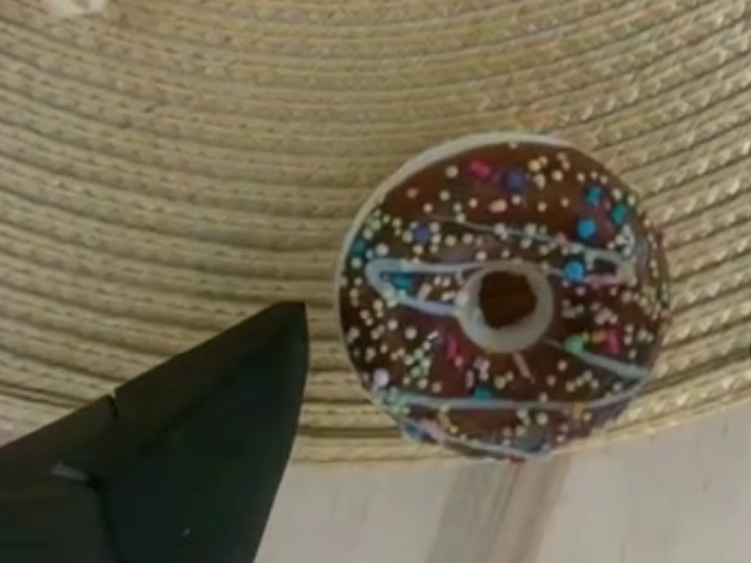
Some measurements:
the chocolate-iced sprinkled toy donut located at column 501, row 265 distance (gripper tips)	19 mm
